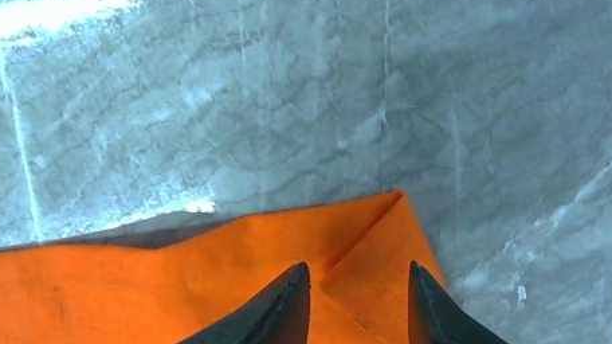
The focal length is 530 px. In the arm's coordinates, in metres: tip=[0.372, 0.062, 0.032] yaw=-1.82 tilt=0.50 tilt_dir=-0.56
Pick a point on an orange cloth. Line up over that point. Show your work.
Orange cloth: pixel (65, 313)
Where the gripper would land: (349, 248)
Offset right in the picture ≈ -0.088 m
Offset up in the picture ≈ -0.015 m
Picture right, in the arm's axes = (cos(yaw), sin(yaw)) = (cos(-1.82), sin(-1.82)) = (-0.247, -0.969)
Picture up, in the arm's axes = (-sin(yaw), cos(yaw)) = (0.969, -0.247)
Move = offset right × picture right + offset up × picture up = -0.088 × (-0.247, -0.969) + (-0.015) × (0.969, -0.247) = (0.007, 0.089) m
Goal = tip + move = (0.372, 0.062) + (0.007, 0.089) = (0.379, 0.151) m
Length of the move = √(0.007² + 0.089²) = 0.089 m
Lined up before moving (within 0.02 m)? 0.089 ≥ 0.02, so no
